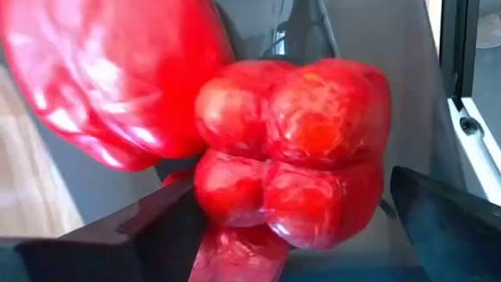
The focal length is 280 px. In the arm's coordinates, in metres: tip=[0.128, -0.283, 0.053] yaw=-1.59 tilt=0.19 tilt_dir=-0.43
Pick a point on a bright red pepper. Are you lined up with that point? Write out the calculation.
Bright red pepper: at (115, 40)
Where the gripper would land: (304, 178)
Offset right in the image ~ -0.061 m
Offset up in the image ~ 0.050 m
Image right, in the arm's axes = (cos(yaw), sin(yaw)) = (cos(-1.59), sin(-1.59)) = (-0.019, -1.000)
Image up, in the arm's axes = (-sin(yaw), cos(yaw)) = (1.000, -0.019)
Move = offset right * image right + offset up * image up = -0.061 * (-0.019, -1.000) + 0.050 * (1.000, -0.019) = (0.051, 0.060) m
Goal = tip + move = (0.128, -0.283) + (0.051, 0.060) = (0.179, -0.223) m
Length of the move = sqrt(0.051**2 + 0.060**2) = 0.079 m
Lined up (within 0.02 m)? 0.079 >= 0.02, so no
